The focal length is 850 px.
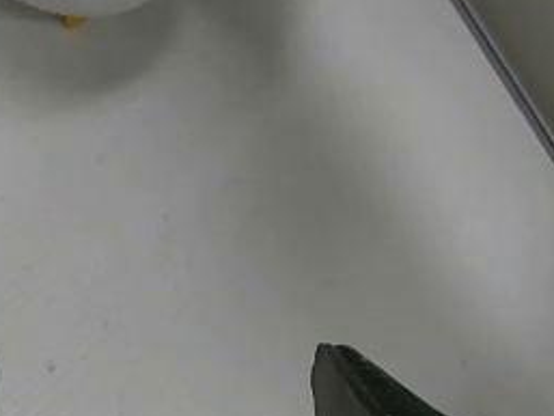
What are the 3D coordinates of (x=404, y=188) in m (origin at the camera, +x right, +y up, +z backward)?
(0.075, 0.011, -0.524)

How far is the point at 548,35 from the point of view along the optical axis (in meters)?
0.700

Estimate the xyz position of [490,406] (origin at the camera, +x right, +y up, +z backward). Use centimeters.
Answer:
(12.4, -11.7, -50.4)

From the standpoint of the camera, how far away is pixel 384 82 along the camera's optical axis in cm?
55.0

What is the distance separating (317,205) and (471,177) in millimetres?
156

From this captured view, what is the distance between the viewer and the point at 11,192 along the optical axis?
0.340m

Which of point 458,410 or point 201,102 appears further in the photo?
point 458,410

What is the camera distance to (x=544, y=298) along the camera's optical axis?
1.922 ft

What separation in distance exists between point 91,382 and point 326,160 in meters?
0.207

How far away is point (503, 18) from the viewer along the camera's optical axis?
27.95 inches

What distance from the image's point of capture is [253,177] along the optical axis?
0.439m

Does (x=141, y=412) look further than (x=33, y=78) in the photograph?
No

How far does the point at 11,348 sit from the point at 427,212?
29.5 centimetres

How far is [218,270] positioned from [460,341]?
0.178 m

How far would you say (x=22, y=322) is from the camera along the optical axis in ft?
1.057

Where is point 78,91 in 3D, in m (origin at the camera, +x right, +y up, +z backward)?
(-0.091, 0.053, -0.382)

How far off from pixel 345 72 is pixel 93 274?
0.237 meters

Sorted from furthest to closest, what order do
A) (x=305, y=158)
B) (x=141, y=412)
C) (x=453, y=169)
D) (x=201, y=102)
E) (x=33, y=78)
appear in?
(x=453, y=169) > (x=305, y=158) > (x=201, y=102) > (x=33, y=78) > (x=141, y=412)

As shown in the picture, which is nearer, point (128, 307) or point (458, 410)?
point (128, 307)

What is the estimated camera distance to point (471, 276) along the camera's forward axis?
53.6cm

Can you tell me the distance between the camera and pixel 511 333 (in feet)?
1.790

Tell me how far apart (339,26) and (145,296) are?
0.812 feet

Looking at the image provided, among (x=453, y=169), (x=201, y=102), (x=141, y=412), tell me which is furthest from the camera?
(x=453, y=169)
